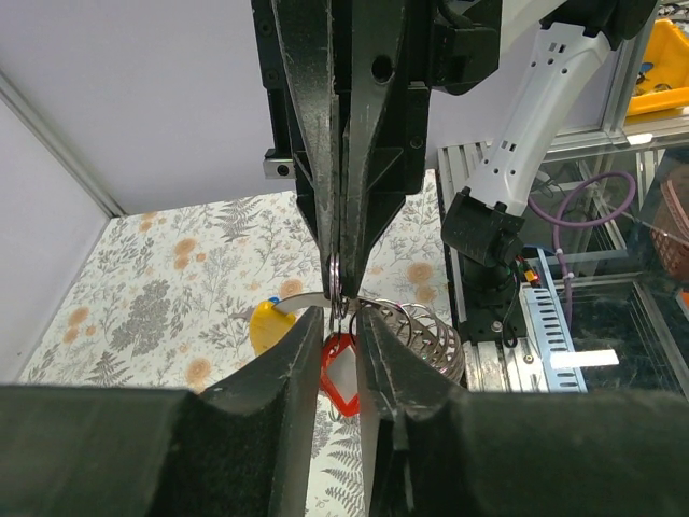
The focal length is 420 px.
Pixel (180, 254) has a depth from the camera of 0.786 m.
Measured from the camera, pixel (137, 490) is 0.029 m away.
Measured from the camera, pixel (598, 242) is 0.585 m away.
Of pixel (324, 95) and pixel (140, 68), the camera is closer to pixel (324, 95).
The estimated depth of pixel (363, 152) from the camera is 0.144 m.
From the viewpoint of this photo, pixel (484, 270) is 0.532 m away.
